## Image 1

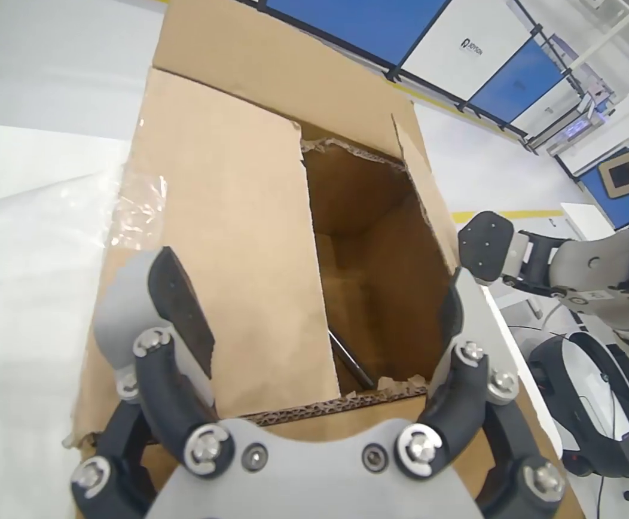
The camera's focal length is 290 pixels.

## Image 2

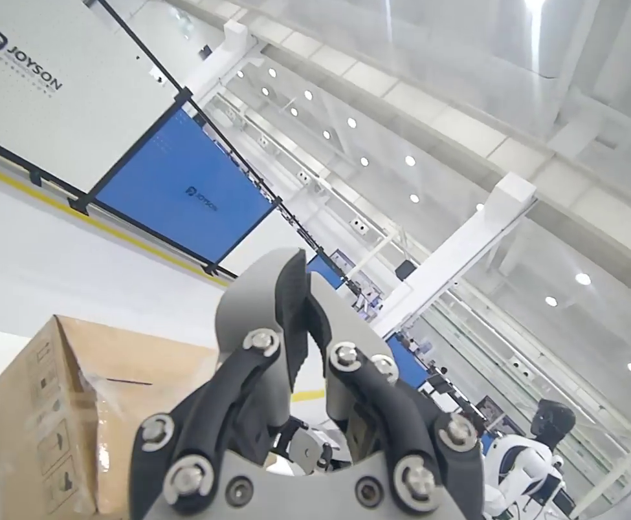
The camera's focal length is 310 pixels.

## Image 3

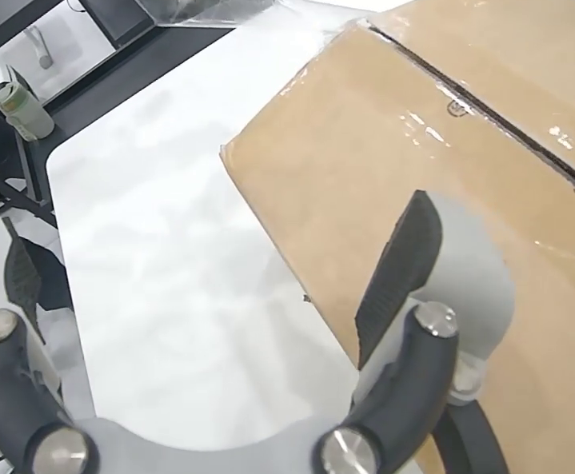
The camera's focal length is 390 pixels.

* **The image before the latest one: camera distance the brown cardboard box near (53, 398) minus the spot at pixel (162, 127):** -1.91 m.
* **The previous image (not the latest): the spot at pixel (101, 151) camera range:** 2.06 m.
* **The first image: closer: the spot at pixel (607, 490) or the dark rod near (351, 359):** The dark rod near (351, 359).
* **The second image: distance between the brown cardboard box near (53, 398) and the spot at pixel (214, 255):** 3.18 m.
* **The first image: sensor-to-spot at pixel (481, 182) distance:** 2.80 m.
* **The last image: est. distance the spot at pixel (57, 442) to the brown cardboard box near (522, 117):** 0.24 m.
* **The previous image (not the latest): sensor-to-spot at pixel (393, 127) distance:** 9.09 m.
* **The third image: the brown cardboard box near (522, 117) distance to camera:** 0.21 m.
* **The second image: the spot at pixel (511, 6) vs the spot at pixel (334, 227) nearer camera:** The spot at pixel (511, 6).
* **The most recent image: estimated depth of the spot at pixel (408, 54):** 0.24 m.
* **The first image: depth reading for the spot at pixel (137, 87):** 1.17 m.
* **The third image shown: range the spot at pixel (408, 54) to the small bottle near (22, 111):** 0.82 m.
